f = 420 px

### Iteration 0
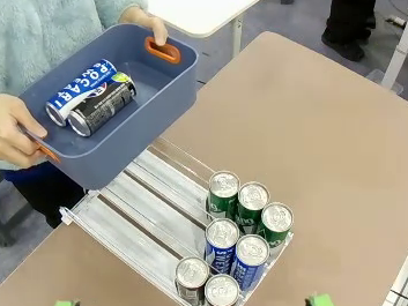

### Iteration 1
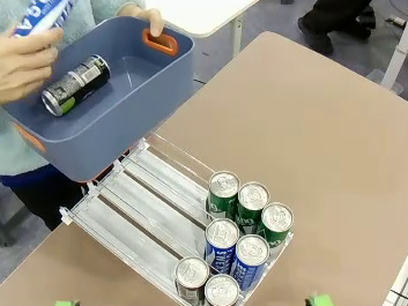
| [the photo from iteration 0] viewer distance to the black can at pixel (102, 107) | 65.1 cm |
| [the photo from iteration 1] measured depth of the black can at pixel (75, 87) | 64.6 cm |
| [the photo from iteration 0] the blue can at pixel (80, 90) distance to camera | 66.7 cm |
